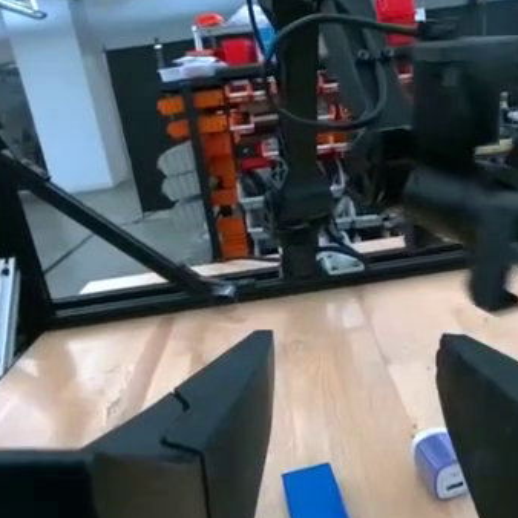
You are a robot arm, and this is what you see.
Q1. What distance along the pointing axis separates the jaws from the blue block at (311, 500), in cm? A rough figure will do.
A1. ~15 centimeters

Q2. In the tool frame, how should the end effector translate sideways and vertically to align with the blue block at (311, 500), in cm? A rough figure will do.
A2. left: 1 centimeter, down: 20 centimeters

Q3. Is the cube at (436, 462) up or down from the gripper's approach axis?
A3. down

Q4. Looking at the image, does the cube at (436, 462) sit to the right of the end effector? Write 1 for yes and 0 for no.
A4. 1

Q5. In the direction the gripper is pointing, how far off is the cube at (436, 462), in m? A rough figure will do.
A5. ~0.16 meters

